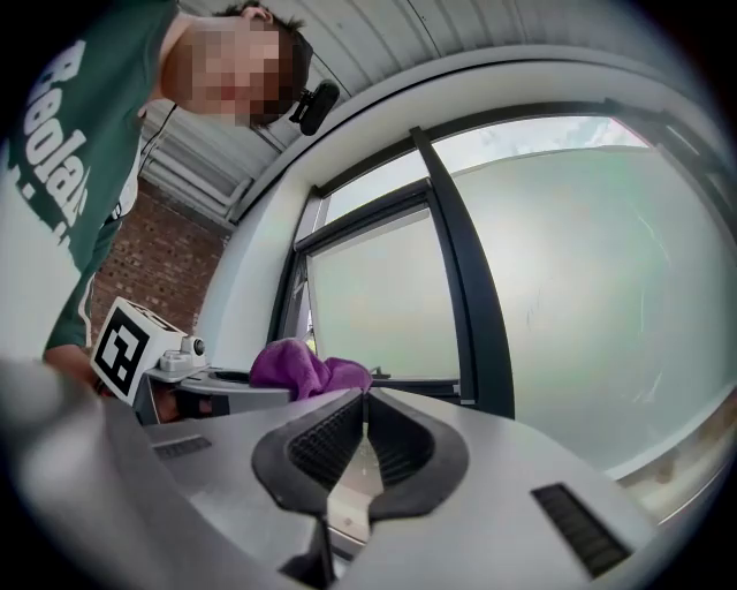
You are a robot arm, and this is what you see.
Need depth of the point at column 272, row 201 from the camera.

approx. 94.2 cm

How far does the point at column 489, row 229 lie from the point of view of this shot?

approx. 52.5 cm

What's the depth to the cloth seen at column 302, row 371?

approx. 13.9 cm

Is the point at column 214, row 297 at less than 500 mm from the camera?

no

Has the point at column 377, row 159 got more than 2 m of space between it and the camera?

no

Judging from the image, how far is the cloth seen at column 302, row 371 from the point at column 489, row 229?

approx. 70.0 cm

